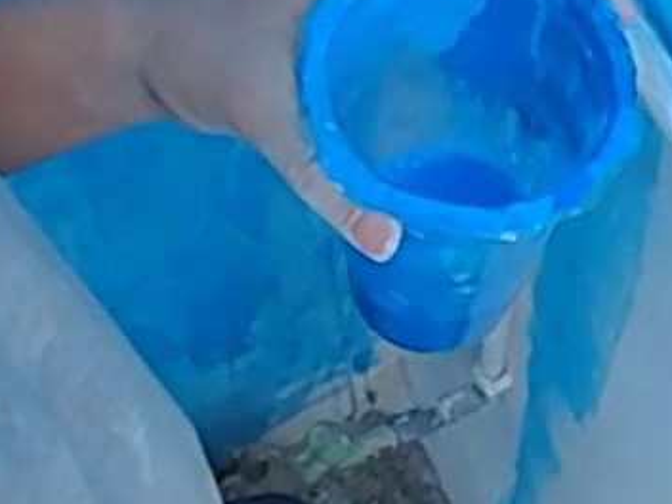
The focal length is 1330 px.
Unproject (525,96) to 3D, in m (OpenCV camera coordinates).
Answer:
(0.061, -0.050, 0.427)

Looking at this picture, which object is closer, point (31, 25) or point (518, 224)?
point (518, 224)

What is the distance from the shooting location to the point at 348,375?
6.031ft

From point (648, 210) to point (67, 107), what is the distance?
1.401 feet

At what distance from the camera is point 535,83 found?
41.9cm

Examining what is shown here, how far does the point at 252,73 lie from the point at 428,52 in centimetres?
6.8

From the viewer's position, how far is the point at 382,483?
194.2 cm

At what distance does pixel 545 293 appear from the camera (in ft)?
3.36

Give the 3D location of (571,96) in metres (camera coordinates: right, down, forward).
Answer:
(0.071, -0.047, 0.402)

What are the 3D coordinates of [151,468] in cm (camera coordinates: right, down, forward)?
(-5.5, 6.4, 39.4)

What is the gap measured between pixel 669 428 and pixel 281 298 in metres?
0.66

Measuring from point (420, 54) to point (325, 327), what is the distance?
1256 millimetres

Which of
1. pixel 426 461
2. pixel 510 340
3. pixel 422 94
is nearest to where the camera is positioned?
pixel 422 94

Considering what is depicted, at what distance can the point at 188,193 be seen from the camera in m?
1.27

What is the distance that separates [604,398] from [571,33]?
62.6 cm

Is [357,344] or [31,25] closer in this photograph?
[31,25]

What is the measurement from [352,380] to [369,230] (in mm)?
1505

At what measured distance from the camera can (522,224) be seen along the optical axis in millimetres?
348

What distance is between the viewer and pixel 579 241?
2.895ft

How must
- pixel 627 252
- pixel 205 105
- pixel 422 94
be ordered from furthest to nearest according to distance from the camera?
1. pixel 627 252
2. pixel 422 94
3. pixel 205 105

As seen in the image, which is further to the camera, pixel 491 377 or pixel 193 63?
pixel 491 377

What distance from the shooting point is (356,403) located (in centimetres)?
189.3

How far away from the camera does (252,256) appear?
1.36 meters
